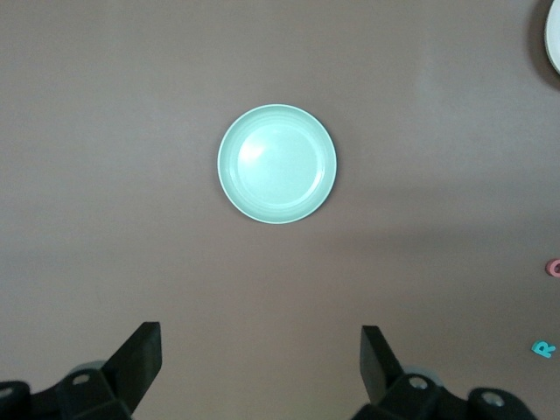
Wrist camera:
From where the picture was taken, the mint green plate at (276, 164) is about 59 cm away.
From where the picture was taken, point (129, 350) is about 13 cm away.
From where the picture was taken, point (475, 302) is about 63 cm away.
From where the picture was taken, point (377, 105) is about 58 cm away.
